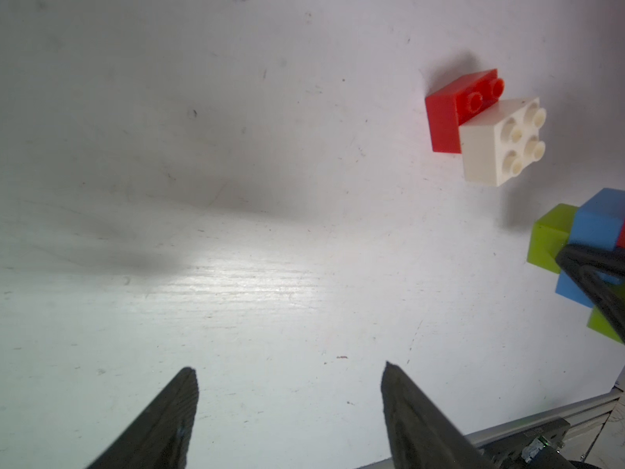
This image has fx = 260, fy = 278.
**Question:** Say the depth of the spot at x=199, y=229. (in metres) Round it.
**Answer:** approx. 0.12m

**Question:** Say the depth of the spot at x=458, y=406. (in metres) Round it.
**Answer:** approx. 0.29m

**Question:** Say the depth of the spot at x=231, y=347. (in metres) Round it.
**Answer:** approx. 0.15m

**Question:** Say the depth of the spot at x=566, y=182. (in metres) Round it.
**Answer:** approx. 0.24m

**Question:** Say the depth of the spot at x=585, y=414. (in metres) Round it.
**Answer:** approx. 0.49m

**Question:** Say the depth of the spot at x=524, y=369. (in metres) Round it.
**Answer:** approx. 0.33m

